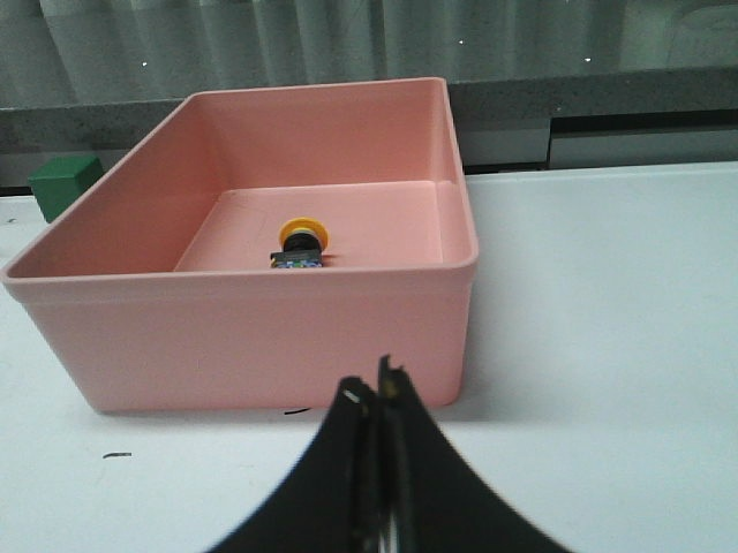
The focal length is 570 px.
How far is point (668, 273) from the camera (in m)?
0.42
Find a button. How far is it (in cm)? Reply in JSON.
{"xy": [303, 240], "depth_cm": 42.4}
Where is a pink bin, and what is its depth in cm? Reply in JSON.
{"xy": [255, 335], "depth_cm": 29.4}
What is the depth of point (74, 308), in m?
0.29
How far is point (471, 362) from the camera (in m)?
0.35
